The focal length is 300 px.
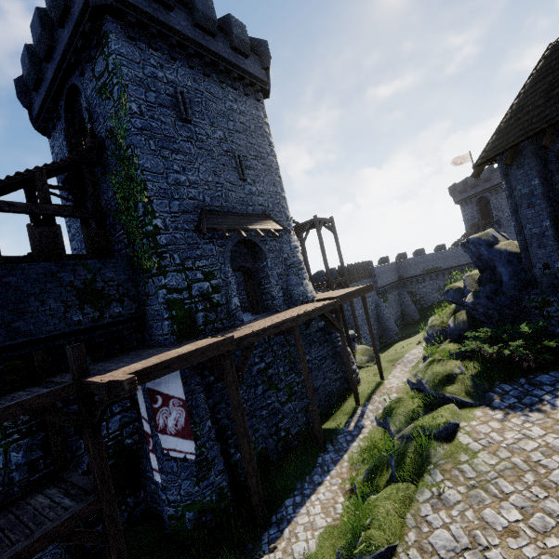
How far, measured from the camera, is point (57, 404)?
10.4m

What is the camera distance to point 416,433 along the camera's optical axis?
26.7 ft

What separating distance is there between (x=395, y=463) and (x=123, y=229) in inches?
533

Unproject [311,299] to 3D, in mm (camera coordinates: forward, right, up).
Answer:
(17112, 1798, -1171)

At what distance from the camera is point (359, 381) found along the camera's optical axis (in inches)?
740

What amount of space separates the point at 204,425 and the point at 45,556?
605cm

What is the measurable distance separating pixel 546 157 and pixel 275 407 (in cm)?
1412

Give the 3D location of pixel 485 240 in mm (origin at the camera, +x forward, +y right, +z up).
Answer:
(13731, 9364, 1784)

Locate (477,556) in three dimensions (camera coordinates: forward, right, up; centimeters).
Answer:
(544, 354, -495)

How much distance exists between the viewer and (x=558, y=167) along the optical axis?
33.0 ft

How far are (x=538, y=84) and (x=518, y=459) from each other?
1216 centimetres

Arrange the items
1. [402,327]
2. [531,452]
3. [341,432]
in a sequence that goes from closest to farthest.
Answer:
[531,452]
[341,432]
[402,327]

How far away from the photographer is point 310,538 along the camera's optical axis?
28.2 feet

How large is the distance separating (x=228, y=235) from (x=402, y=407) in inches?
390

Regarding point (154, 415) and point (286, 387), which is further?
point (286, 387)

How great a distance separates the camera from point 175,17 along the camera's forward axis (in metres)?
14.1

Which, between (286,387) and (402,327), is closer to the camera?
(286,387)

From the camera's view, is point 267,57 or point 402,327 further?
point 402,327

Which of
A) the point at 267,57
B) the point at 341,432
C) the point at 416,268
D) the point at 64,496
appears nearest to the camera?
the point at 64,496

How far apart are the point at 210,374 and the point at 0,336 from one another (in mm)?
6888

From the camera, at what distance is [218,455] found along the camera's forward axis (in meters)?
10.6

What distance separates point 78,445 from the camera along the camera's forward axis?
419 inches

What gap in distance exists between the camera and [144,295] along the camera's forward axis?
12.7 m
